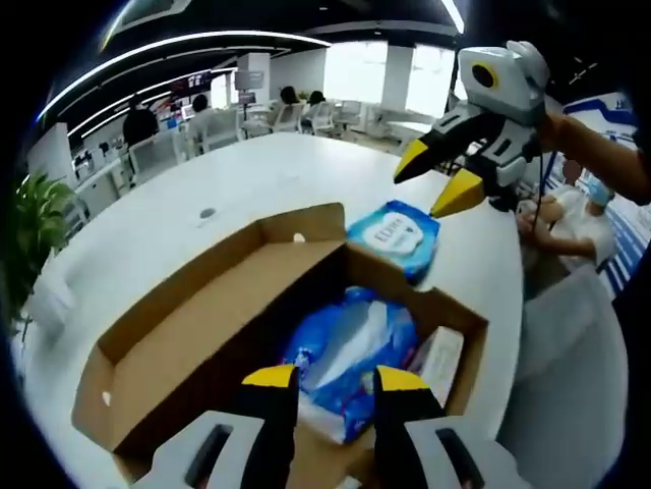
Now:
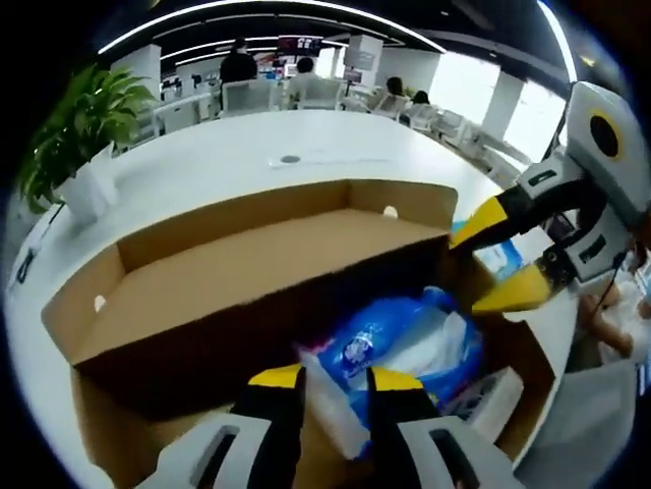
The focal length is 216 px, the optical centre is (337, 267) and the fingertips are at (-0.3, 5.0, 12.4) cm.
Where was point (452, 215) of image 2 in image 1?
[344, 226]
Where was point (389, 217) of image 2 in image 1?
[298, 243]
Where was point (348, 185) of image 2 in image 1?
[260, 226]
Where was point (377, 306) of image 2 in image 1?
[308, 321]
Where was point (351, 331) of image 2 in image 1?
[294, 347]
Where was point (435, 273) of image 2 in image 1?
[348, 275]
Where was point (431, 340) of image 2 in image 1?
[363, 331]
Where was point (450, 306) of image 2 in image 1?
[371, 296]
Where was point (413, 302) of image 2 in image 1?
[335, 307]
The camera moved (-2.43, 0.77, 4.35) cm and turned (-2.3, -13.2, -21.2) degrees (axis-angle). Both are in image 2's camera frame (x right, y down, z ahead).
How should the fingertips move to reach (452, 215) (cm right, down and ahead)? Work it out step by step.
Match in image 1: (344, 226)
Lens distortion: too large to triangulate
Estimated depth ≈ 15.5 cm
Right of the camera ≈ 9.4 cm
Down from the camera ≈ -4.3 cm
Offset = (right, down, depth) - fingertips = (9.4, -4.3, 15.5) - (-0.3, 5.0, 12.4) = (9.7, -9.3, 3.1) cm
Between the fingers? no
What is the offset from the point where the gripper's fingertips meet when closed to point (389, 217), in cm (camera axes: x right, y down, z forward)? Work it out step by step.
Match in image 1: (298, 243)
Lens distortion: too large to triangulate
Estimated depth ≈ 20.8 cm
Right of the camera ≈ 5.2 cm
Down from the camera ≈ -5.0 cm
Offset = (right, down, depth) - fingertips = (5.2, -5.0, 20.8) - (-0.3, 5.0, 12.4) = (5.5, -10.0, 8.4) cm
Between the fingers? no
